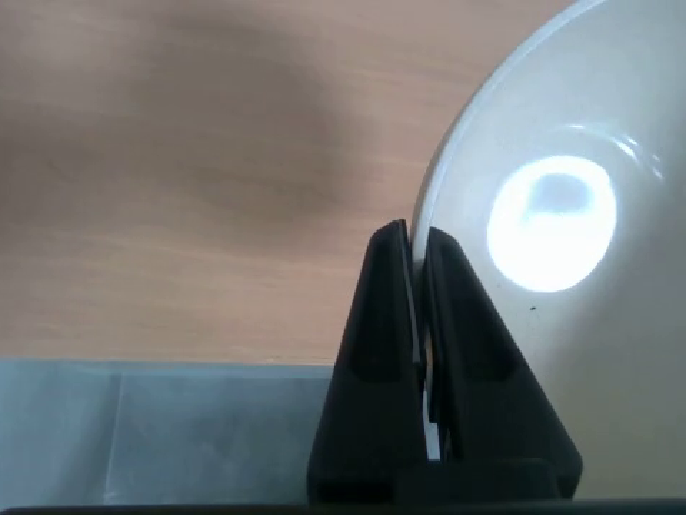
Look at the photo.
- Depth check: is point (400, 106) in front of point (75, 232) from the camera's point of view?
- No.
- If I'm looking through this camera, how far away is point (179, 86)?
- 32.6 cm.
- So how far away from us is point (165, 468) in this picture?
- 97.0 cm.
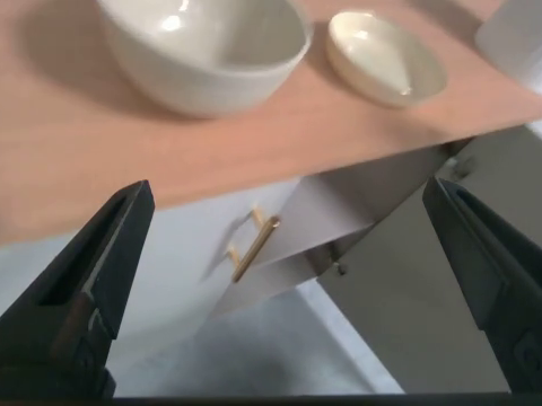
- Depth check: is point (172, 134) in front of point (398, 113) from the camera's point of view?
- Yes.
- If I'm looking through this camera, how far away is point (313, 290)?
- 113.2 cm.
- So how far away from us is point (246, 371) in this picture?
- 94.3 cm.
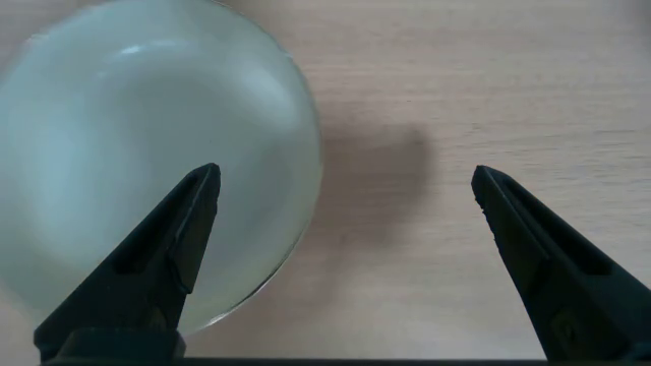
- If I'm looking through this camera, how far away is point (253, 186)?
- 17.4 cm.
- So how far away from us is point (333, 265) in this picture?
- 17.5 cm.
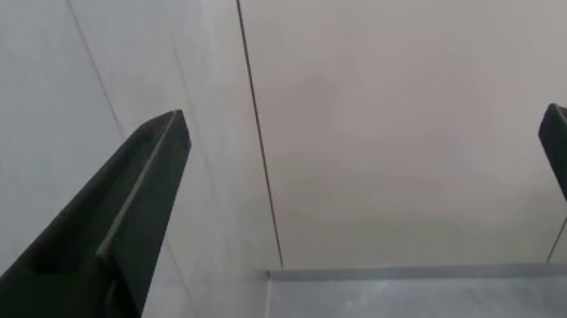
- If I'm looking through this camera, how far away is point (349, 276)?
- 81.2 cm.
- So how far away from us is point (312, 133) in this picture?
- 55.0 cm.
